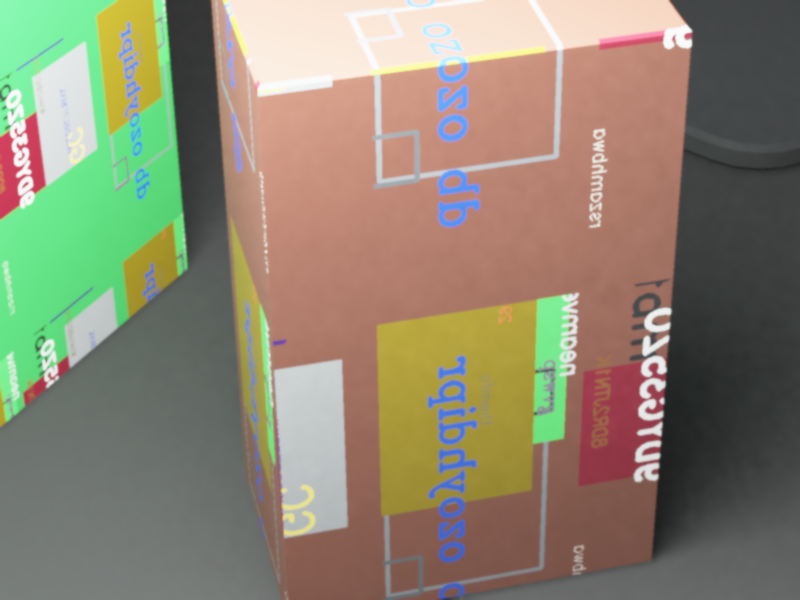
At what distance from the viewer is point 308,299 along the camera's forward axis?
486 millimetres

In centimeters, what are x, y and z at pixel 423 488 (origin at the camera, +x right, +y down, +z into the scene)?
(0.6, 4.6, 52.8)

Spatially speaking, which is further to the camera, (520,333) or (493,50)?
(520,333)

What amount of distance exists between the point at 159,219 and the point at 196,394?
6.0cm

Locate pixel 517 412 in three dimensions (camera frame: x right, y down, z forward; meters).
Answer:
(0.028, 0.027, 0.521)

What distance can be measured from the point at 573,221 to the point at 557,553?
102 mm

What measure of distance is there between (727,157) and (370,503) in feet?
0.782

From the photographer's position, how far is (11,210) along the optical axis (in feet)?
1.914

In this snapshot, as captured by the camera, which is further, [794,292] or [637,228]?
[794,292]

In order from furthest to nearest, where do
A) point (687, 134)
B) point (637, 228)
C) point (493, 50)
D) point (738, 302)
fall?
point (687, 134) → point (738, 302) → point (637, 228) → point (493, 50)

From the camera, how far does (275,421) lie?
0.508 metres

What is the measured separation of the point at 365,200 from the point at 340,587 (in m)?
0.115

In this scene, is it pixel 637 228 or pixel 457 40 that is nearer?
pixel 457 40

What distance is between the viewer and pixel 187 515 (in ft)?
1.902

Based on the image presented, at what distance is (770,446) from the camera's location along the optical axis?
0.600 metres

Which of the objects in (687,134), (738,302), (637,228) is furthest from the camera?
(687,134)

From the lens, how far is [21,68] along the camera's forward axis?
568mm

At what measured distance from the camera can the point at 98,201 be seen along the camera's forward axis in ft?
2.027

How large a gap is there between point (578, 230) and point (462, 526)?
89mm

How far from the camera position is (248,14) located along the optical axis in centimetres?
47.7

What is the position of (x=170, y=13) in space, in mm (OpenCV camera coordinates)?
(-86, -107, 807)

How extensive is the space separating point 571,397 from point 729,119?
22.5 centimetres

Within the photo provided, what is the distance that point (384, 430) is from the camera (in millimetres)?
514
